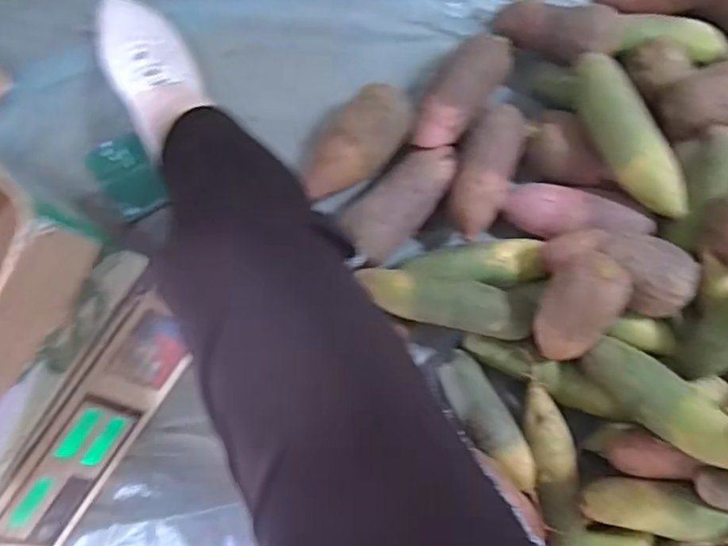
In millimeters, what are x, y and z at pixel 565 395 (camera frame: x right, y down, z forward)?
(234, 143, 686)

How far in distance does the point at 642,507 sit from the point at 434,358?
0.886ft

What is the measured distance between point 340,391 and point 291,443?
0.04m

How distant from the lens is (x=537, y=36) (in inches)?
27.37

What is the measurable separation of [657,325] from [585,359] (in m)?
0.09

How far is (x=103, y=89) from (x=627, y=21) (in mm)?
608

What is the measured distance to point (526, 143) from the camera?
2.320ft

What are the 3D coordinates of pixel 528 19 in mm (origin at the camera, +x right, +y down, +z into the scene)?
(190, -291, 700)

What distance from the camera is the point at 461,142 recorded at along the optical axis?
2.283 ft

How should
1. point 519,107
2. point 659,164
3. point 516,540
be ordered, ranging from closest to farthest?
point 516,540 < point 659,164 < point 519,107

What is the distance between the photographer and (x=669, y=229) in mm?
678

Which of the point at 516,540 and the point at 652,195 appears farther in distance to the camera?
the point at 652,195

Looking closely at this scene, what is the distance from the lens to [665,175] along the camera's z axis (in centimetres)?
65.3

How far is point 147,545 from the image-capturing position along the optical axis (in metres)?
0.67

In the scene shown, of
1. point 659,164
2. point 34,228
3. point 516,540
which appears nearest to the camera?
point 34,228

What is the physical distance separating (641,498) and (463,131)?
17.48 inches

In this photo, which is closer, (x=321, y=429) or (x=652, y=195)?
(x=321, y=429)

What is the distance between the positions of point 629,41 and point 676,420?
42.9 centimetres

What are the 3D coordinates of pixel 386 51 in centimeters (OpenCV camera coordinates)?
(2.9, -28.0, 77.1)

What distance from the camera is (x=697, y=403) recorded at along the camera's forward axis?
584mm

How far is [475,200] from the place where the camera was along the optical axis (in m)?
0.68

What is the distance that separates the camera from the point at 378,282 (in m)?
0.63

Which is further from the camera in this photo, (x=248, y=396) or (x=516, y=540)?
(x=516, y=540)
